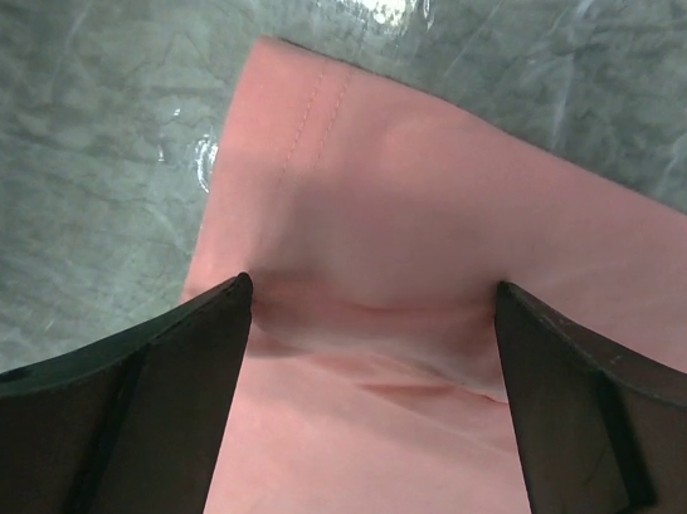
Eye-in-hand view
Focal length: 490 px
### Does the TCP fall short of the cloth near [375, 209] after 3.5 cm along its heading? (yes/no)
No

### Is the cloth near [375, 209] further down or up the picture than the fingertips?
Up

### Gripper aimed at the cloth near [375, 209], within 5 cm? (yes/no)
Yes

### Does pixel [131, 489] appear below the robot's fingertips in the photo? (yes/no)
Yes

